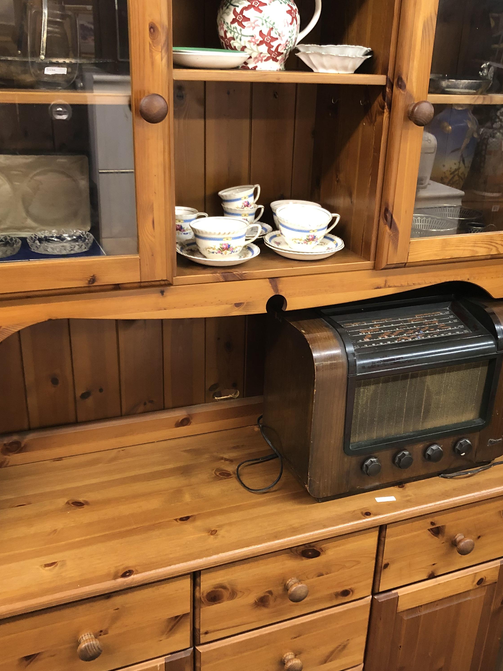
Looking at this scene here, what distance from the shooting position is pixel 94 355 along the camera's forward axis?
1.47 meters

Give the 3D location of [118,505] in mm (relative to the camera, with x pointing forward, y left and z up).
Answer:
(1299, 243, -312)

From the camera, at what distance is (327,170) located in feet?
4.80

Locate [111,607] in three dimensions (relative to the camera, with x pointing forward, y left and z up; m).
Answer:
(1.14, 0.23, -0.44)

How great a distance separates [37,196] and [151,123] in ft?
0.68

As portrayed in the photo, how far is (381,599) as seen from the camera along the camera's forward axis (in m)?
1.38

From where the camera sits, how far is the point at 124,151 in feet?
3.55

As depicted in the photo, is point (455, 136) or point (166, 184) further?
point (455, 136)

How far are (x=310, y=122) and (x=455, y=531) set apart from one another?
89 centimetres

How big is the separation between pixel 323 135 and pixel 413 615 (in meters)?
1.01

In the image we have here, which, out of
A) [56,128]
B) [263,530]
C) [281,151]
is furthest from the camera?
[281,151]

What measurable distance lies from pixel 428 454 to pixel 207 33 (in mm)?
903

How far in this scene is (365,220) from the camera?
1.32 metres

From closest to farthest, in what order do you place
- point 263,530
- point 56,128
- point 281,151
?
point 56,128
point 263,530
point 281,151

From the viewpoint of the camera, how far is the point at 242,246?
4.11 ft

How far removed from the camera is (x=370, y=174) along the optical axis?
1291mm

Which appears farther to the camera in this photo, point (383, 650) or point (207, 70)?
point (383, 650)

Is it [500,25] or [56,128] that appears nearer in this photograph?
[56,128]

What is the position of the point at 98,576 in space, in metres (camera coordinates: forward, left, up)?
(1.12, 0.24, -0.38)

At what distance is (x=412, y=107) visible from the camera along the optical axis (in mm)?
1220

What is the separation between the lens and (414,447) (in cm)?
138

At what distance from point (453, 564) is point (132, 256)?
917mm

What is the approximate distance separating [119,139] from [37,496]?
2.21 ft
